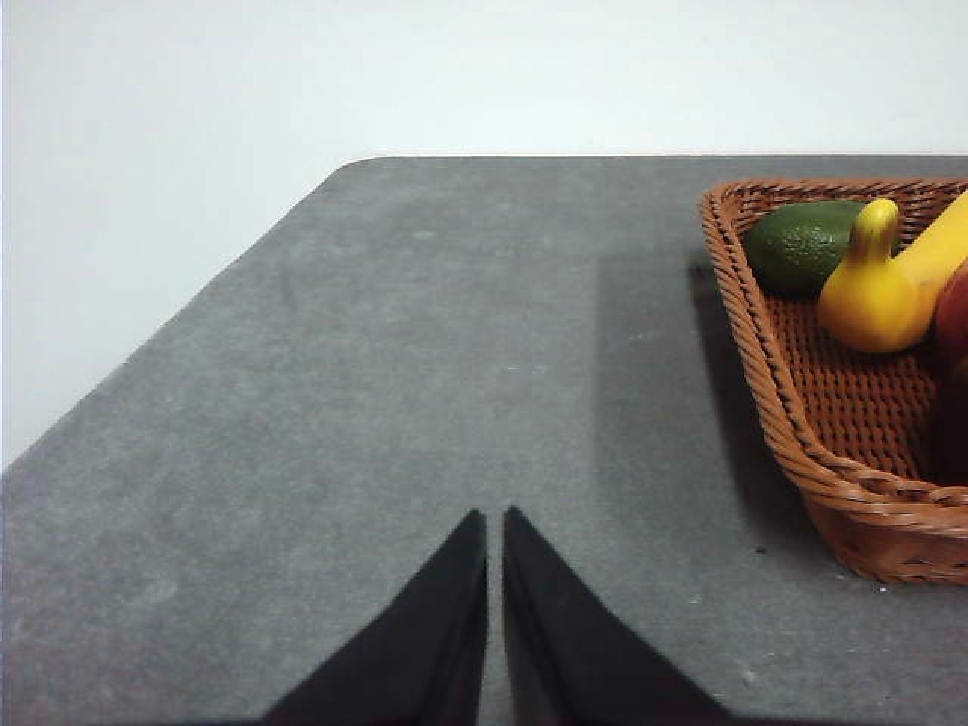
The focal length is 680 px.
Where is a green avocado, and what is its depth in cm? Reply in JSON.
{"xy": [803, 244], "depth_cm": 38.2}
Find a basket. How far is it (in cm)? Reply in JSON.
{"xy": [787, 407], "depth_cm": 24.0}
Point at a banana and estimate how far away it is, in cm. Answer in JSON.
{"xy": [887, 289], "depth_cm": 30.4}
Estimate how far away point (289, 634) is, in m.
0.243
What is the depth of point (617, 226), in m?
0.552
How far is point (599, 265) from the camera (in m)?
0.489
